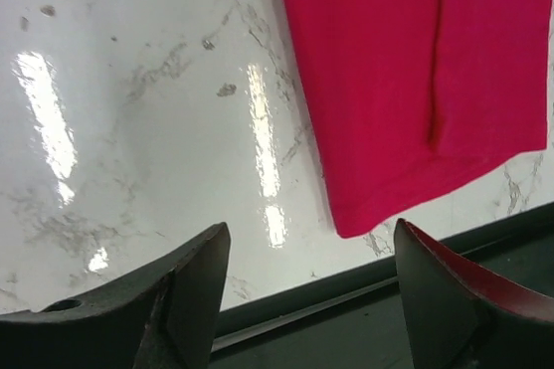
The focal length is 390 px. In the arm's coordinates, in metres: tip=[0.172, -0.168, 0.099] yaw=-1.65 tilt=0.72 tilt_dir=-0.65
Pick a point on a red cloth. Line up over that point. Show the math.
Red cloth: pixel (420, 40)
Spot straight below the gripper: (242, 173)
Error right in the picture ≈ 0.119 m
Error up in the picture ≈ 0.076 m
Picture right, in the arm's axes = (cos(yaw), sin(yaw)) = (cos(-1.65), sin(-1.65)) = (-0.079, -0.997)
Picture up, in the arm's axes = (-sin(yaw), cos(yaw)) = (0.997, -0.079)
Move = error right · picture right + error up · picture up = 0.119 · (-0.079, -0.997) + 0.076 · (0.997, -0.079) = (0.066, -0.125) m
New position = tip + move = (0.172, -0.168) + (0.066, -0.125) = (0.238, -0.293) m
Distance to move = √(0.066² + (-0.125)²) = 0.141 m
Lined up to begin with (within 0.02 m)? 0.141 ≥ 0.02, so no
